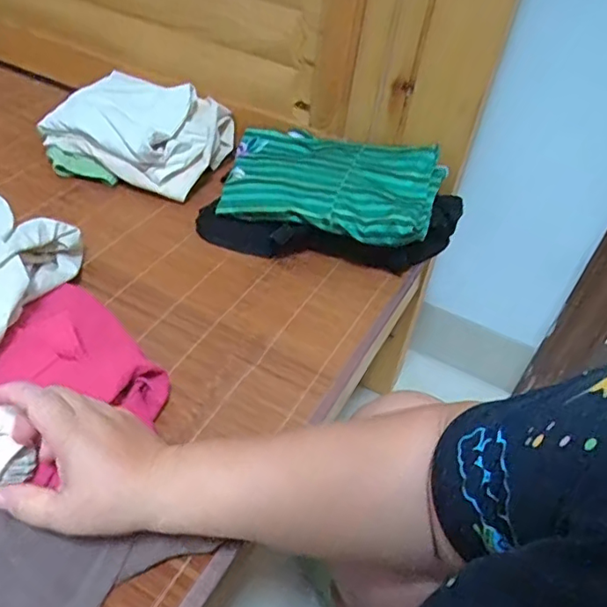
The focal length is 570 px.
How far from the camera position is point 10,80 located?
37.69 inches

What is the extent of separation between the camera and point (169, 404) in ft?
1.701

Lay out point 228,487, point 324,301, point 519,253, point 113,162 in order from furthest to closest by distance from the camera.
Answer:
point 519,253 → point 113,162 → point 324,301 → point 228,487

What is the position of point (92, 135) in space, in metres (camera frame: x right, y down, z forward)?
(-0.278, -0.221, 0.746)

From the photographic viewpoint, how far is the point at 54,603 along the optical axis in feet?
1.260

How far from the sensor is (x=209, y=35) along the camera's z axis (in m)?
0.812

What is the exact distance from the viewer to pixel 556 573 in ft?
0.713

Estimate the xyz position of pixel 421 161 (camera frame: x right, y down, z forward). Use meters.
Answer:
(0.139, -0.167, 0.663)

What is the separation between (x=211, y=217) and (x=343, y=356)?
0.259 meters

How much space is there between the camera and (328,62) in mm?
713

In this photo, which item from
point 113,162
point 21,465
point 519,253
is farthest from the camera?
point 519,253

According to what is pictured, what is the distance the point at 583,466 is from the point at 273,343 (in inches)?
14.45

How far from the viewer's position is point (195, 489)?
1.172ft

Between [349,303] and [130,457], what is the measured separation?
323 mm

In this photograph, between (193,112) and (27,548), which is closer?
(27,548)

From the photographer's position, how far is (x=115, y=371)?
0.475 meters

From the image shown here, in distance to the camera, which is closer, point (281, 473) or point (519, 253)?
point (281, 473)

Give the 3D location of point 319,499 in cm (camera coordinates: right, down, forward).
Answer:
(1.0, 12.6, 36.5)

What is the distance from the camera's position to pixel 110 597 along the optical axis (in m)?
0.397

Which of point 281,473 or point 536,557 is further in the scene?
point 281,473

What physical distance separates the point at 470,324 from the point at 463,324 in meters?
0.013

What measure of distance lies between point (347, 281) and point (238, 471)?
1.070 ft

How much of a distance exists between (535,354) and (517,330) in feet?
0.250
